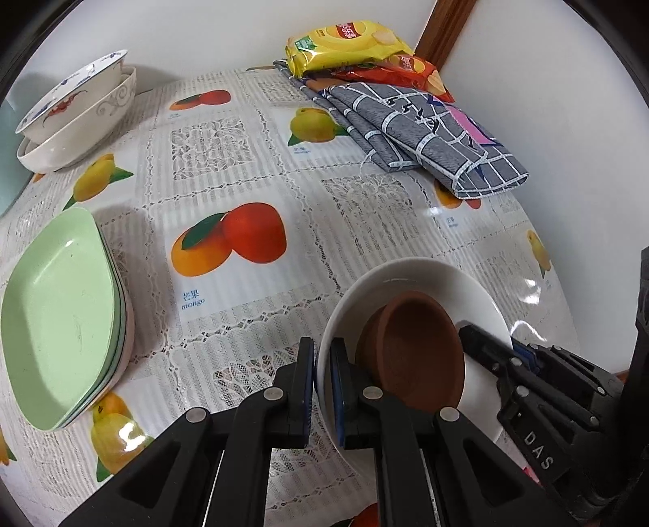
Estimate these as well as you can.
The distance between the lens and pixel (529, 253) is 24 centimetres.
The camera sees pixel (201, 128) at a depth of 21 centimetres.
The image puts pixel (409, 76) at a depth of 28 centimetres.
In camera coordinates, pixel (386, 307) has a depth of 11 centimetres.
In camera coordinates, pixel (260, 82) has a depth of 27 centimetres.
